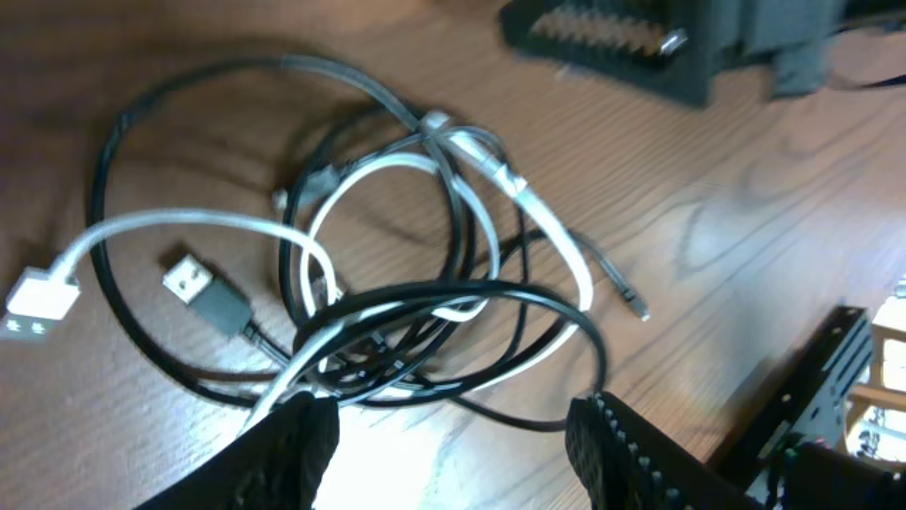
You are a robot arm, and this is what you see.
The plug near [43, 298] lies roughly 15.0cm from the fingertips.
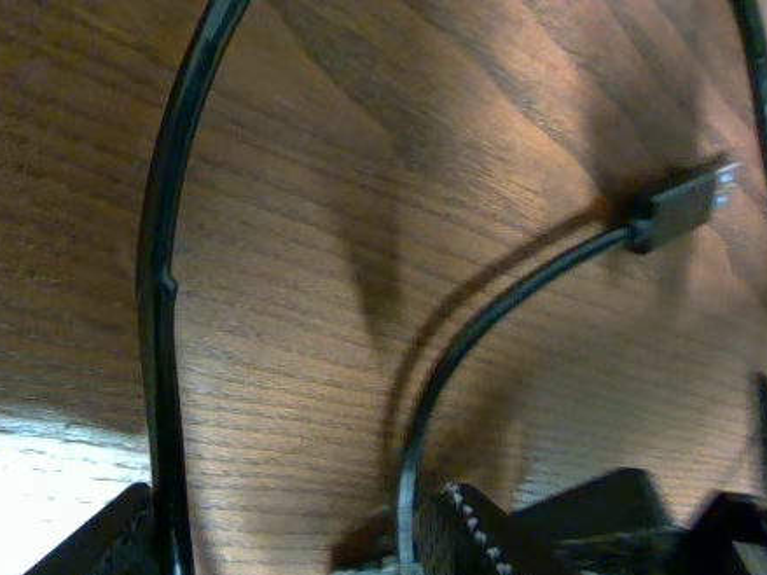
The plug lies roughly 12.3cm from the fingertips.
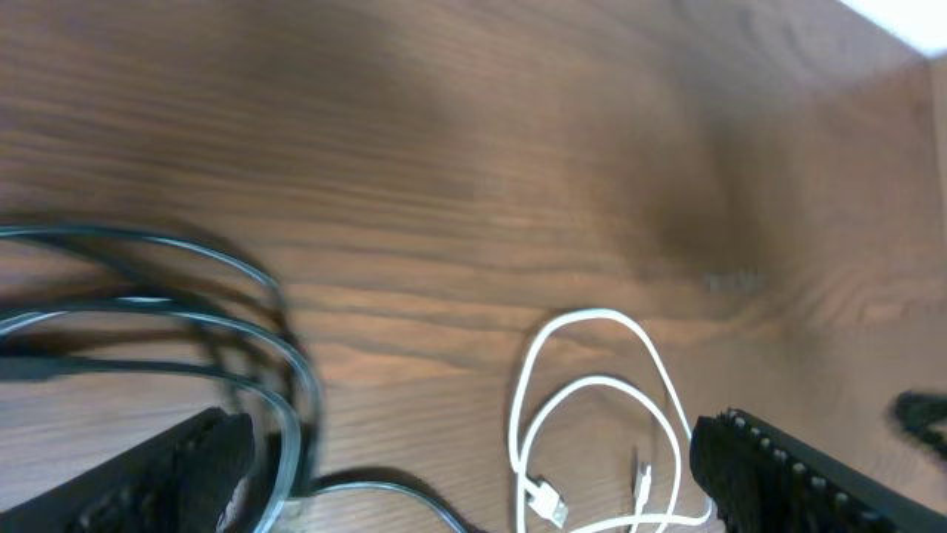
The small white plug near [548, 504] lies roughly 20.1cm from the fingertips.
